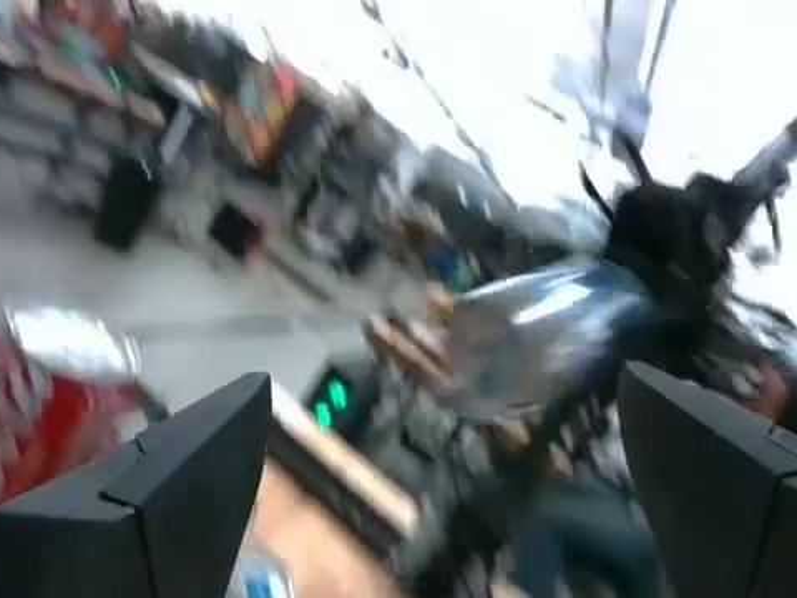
Would you say the tall red can is left or right of the gripper?
Answer: left
Let me know the depth of the tall red can. I need it in cm.
Answer: 21.2 cm
